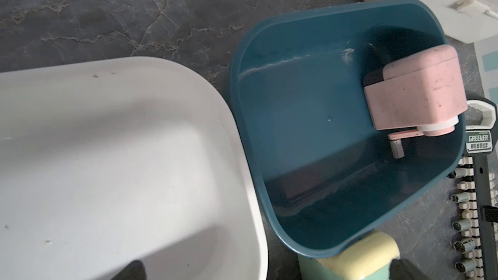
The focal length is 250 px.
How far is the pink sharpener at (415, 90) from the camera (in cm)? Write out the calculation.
True size ≈ 7.7 cm
Edge pixels: (403, 58), (432, 135)
Size in the image = √((432 - 403)² + (135 - 58)²) = 82 px
Distance from the camera = focal length · true size / size in the image = 250 · 7.7 / 82 = 23.5 cm
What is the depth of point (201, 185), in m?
0.202
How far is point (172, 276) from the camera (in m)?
0.188
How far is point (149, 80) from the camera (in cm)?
14.7
